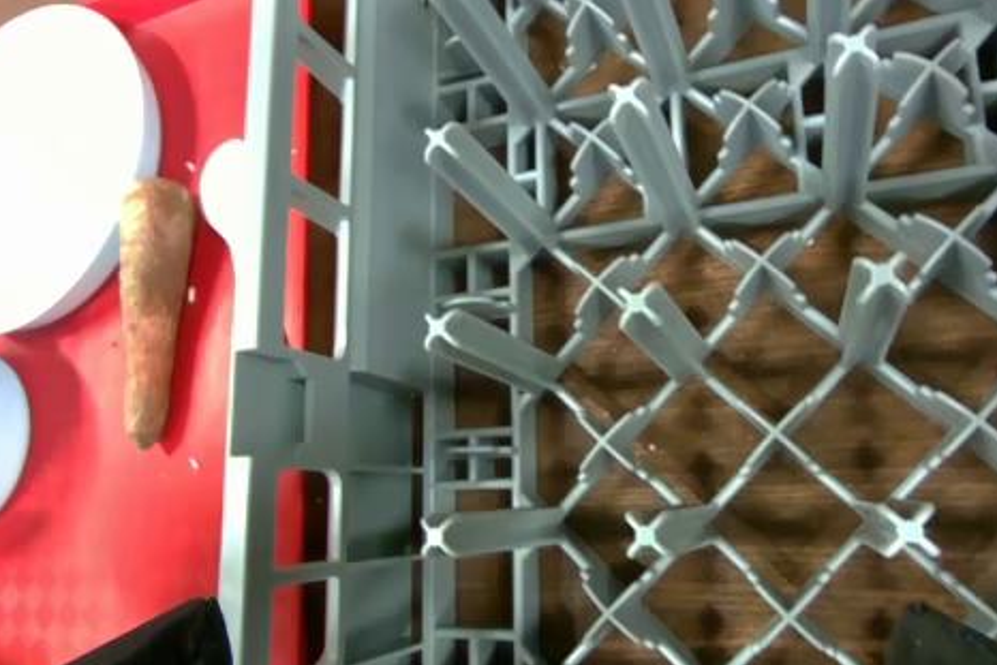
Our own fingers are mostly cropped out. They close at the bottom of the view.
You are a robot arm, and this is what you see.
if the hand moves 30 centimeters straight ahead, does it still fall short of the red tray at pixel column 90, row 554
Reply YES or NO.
NO
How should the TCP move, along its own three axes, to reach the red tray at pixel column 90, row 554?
22.7 centimeters to the left, 14.3 centimeters down and 19.3 centimeters forward
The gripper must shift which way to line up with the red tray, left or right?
left
